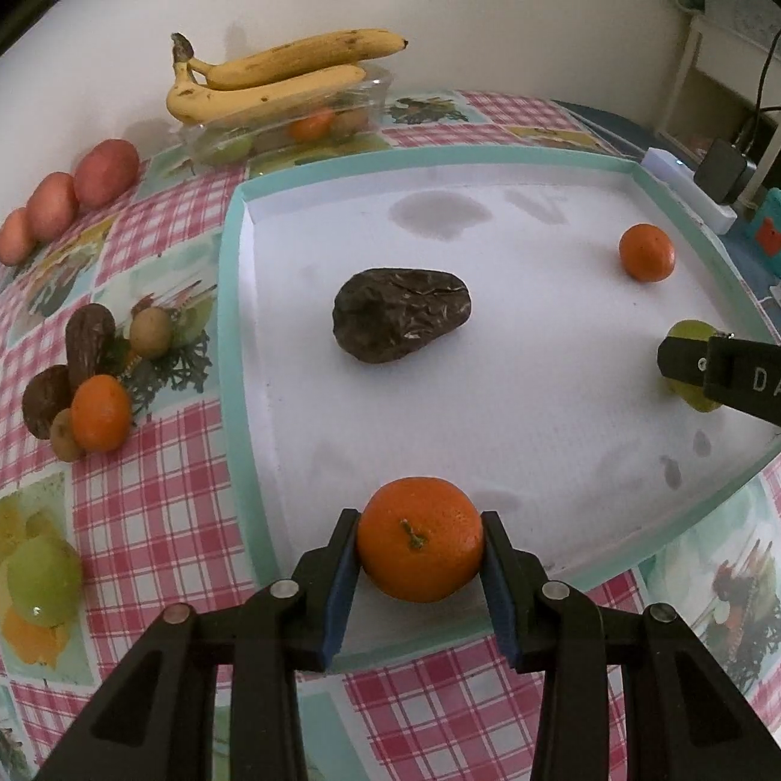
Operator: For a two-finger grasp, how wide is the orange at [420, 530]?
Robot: 36 mm
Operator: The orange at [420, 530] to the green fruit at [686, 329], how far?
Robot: 152 mm
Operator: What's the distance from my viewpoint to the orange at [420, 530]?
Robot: 96 mm
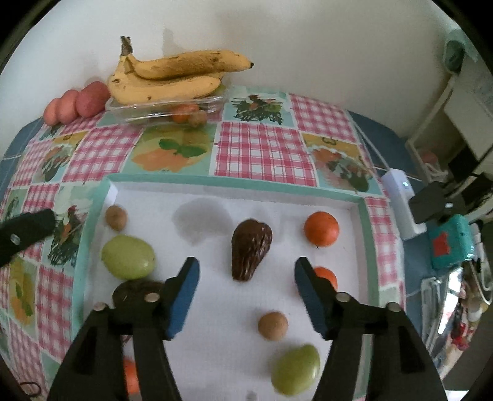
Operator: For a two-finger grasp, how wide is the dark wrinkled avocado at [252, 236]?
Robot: 28 mm
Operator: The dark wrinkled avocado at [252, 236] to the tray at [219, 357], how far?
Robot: 114 mm
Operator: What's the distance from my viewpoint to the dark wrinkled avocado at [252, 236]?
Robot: 152 mm
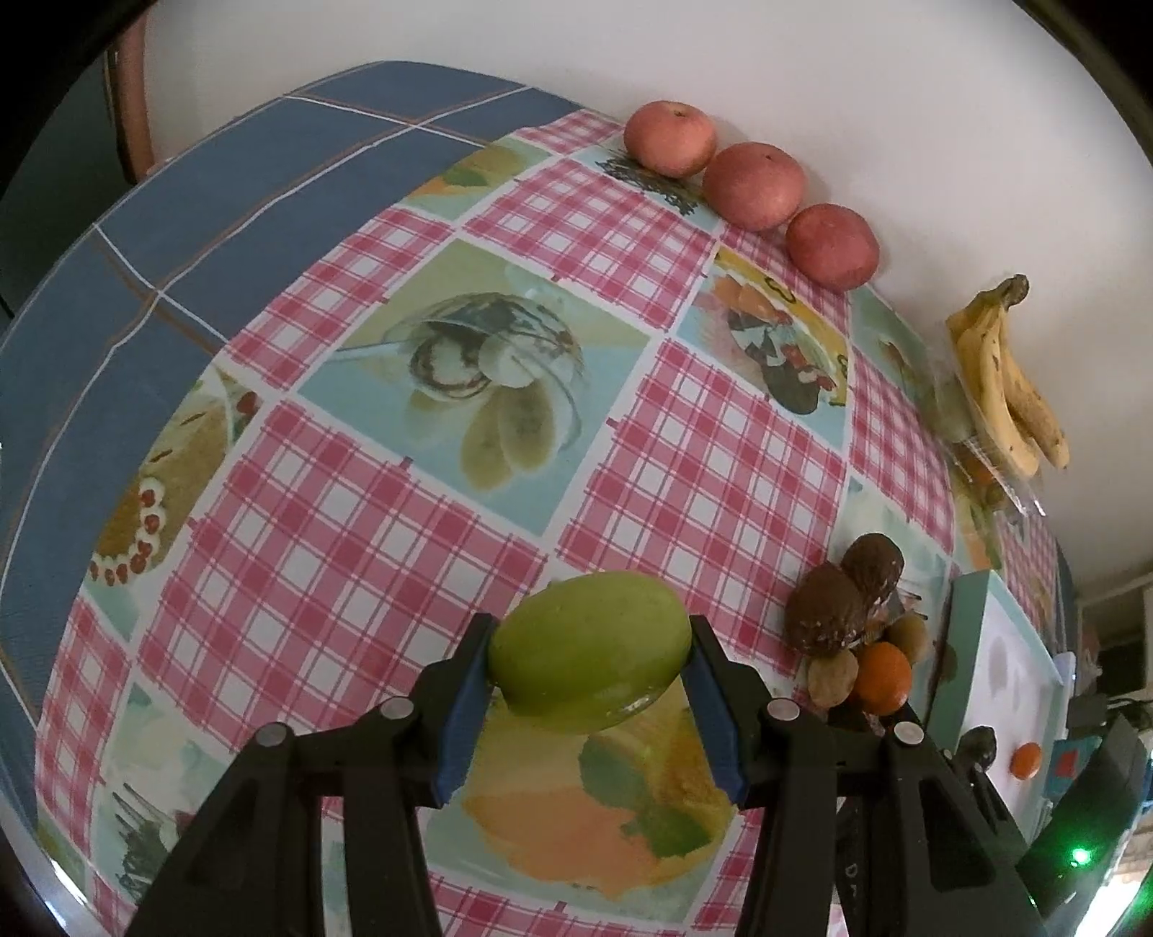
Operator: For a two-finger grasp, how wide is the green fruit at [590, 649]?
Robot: 48 mm
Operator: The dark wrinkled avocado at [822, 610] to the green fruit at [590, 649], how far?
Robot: 110 mm
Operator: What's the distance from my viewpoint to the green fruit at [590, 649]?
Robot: 92 mm
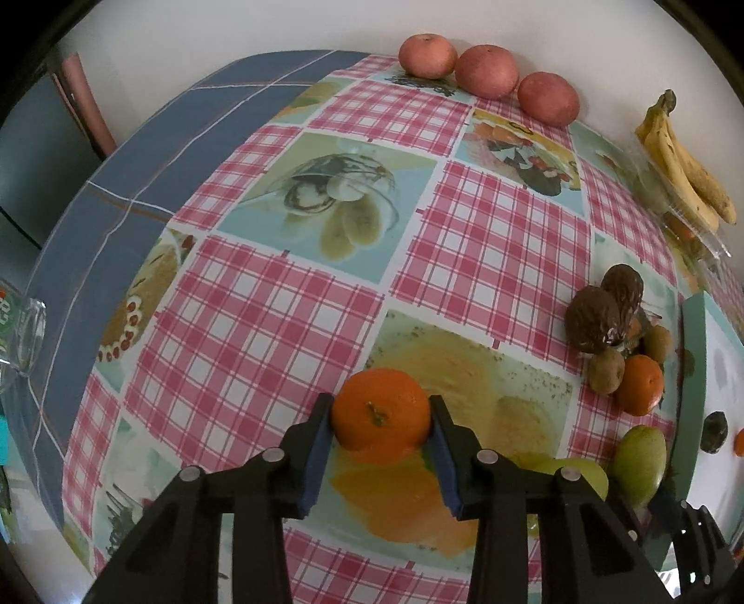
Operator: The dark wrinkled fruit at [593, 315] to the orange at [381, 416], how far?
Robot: 117 mm
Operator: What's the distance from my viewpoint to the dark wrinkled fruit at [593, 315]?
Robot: 116 mm
